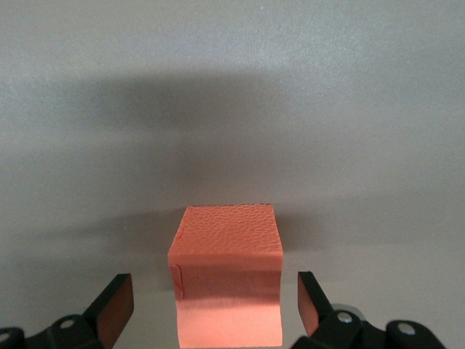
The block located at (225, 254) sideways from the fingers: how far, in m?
right: 0.006 meters
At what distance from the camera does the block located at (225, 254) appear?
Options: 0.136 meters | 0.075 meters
0.136 meters
